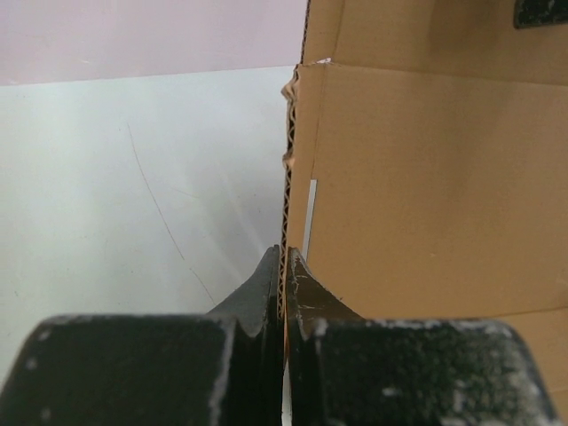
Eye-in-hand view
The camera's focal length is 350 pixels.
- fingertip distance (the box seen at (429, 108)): 12.2 cm
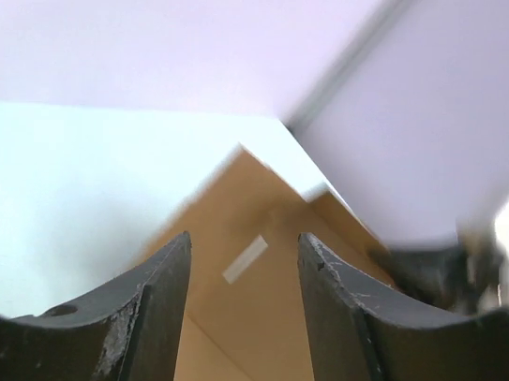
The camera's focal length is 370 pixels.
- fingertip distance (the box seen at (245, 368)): 30.0 cm
